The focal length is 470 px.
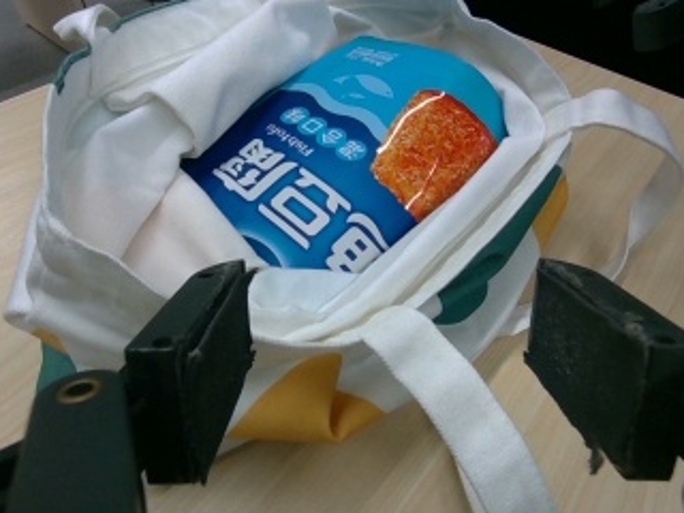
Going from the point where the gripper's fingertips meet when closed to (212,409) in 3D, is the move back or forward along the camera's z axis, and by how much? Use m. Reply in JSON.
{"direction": "back", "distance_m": 0.034}

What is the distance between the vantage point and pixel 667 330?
0.069m

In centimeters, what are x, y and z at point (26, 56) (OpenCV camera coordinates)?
(-106.8, -67.8, 159.2)

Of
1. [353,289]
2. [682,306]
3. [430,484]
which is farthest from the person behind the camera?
[682,306]

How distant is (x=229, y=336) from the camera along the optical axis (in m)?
0.087

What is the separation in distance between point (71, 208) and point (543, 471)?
25.4 centimetres

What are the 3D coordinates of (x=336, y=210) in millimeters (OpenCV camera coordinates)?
(-3, -24, 242)

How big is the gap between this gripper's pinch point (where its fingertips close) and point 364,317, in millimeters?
66

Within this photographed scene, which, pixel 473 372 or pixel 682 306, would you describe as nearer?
pixel 473 372

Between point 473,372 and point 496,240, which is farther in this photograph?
point 496,240

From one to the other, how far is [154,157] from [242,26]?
9.6 cm

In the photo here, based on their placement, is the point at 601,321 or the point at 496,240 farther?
the point at 496,240

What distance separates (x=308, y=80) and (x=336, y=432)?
0.721 ft

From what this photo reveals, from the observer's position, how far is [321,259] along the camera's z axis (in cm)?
23.0

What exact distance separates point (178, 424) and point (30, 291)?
124mm

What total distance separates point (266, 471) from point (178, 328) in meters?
0.178

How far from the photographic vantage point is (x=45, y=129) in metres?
0.166

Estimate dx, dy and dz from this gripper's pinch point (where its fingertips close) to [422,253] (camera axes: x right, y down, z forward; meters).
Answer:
(0.021, -0.009, 0.079)

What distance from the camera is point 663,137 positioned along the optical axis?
255mm

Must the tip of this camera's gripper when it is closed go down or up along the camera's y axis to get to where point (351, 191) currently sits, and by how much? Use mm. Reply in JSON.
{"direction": "up", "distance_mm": 42}

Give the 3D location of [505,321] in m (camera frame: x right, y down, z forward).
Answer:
(0.088, 0.035, 0.246)

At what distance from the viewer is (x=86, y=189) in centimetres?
20.5

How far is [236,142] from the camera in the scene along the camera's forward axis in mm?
275

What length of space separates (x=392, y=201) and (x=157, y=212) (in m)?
0.121

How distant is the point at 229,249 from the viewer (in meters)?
0.218

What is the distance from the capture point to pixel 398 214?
24.6 cm

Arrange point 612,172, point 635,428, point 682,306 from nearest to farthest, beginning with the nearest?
point 635,428, point 682,306, point 612,172
